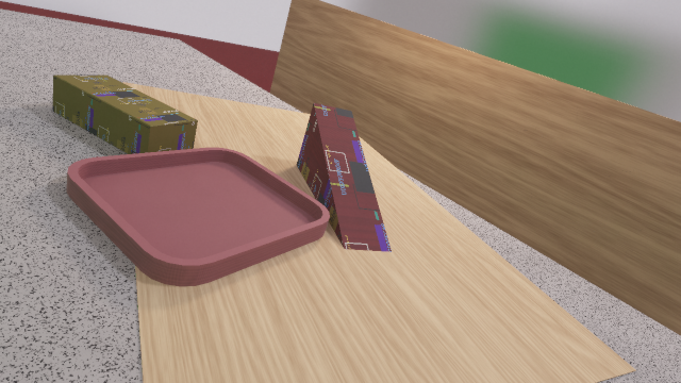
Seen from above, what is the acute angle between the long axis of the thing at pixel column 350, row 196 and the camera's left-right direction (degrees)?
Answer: 70°.
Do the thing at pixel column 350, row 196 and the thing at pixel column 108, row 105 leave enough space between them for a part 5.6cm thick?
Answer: Yes.
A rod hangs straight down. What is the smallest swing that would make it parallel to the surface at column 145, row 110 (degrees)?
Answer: 90°.
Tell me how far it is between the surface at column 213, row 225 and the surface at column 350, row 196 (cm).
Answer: 13.8cm.
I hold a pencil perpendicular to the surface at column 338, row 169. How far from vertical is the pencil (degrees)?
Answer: 24°.
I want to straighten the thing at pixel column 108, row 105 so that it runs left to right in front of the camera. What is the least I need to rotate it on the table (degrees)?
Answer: 27°.
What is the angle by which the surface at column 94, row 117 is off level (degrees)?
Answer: 90°.
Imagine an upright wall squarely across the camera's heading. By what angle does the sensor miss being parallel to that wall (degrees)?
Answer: 23°.
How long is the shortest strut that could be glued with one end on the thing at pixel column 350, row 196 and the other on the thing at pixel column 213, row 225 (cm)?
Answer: 0.8cm.
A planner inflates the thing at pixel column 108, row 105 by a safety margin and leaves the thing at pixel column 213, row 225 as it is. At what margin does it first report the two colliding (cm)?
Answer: 0.8cm.
